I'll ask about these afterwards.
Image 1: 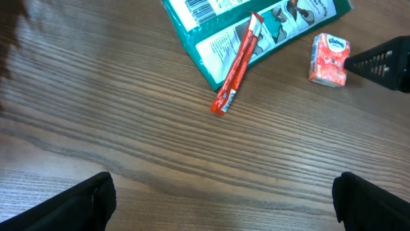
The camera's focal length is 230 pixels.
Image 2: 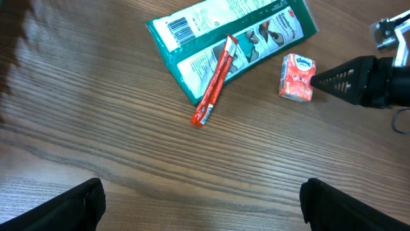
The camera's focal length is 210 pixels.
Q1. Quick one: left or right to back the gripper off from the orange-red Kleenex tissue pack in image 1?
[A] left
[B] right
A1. A

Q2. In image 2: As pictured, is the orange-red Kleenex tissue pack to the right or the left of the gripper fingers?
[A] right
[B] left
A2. A

